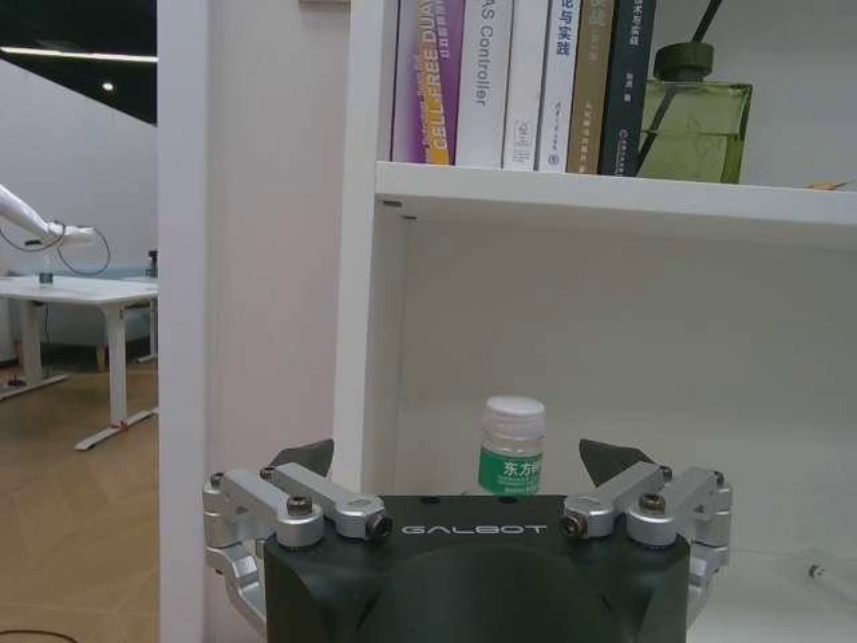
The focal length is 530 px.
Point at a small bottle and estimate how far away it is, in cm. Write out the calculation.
Location: (513, 421)
Edges: (482, 444), (541, 448)
Apparent size = sqrt((541 - 482)^2 + (448 - 444)^2) = 59 px
True size ≈ 3.7 cm
Depth = focal length * true size / apparent size = 530 * 3.7 / 59 = 33.2 cm
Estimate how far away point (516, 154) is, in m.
0.34
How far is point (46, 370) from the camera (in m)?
3.55
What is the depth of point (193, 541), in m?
0.58
